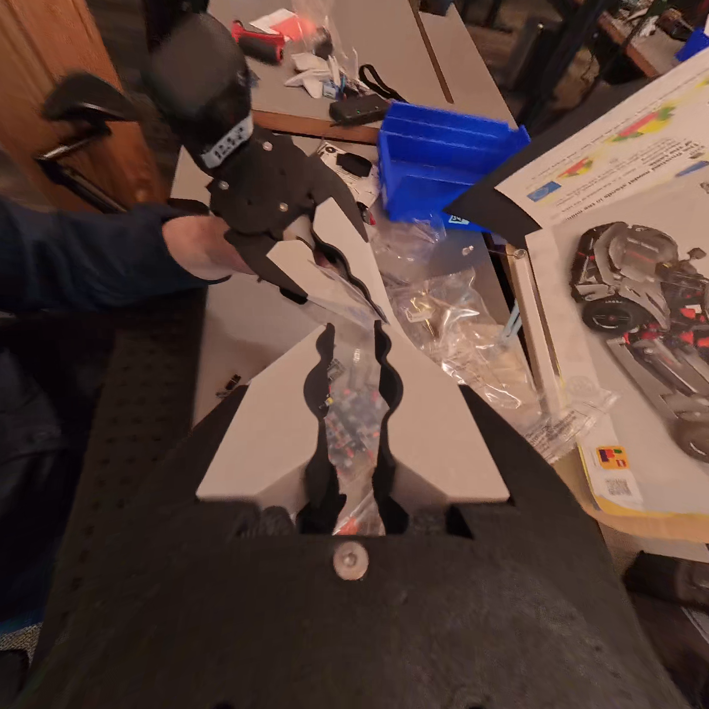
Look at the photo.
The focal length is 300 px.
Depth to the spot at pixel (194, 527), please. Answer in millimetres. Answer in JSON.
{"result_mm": 57}

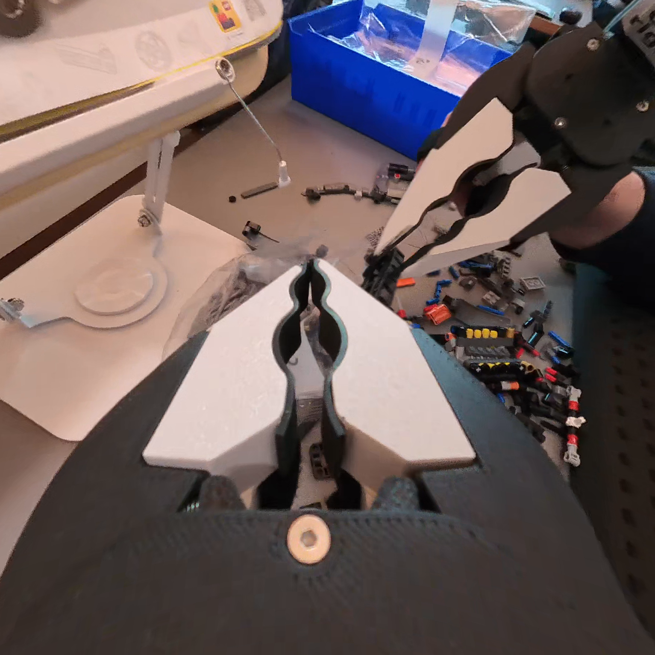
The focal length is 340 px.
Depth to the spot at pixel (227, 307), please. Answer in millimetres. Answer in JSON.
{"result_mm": 268}

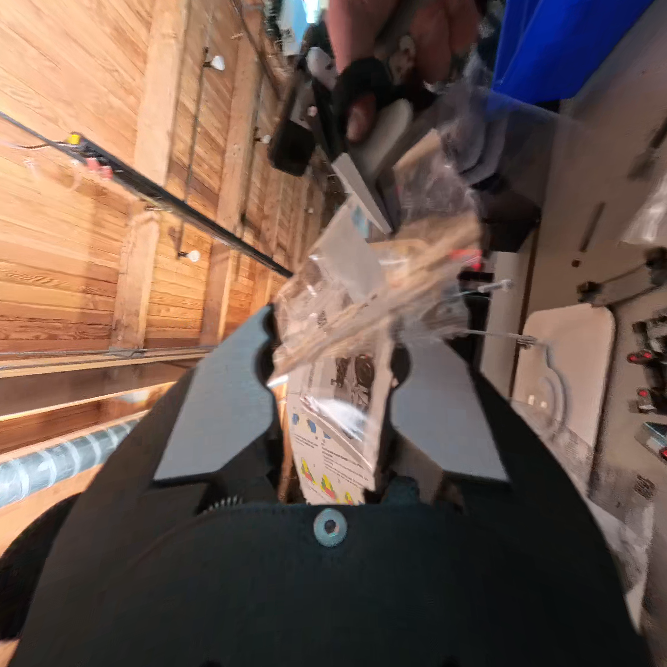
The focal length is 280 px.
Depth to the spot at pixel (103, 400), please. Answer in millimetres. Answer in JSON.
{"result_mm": 2534}

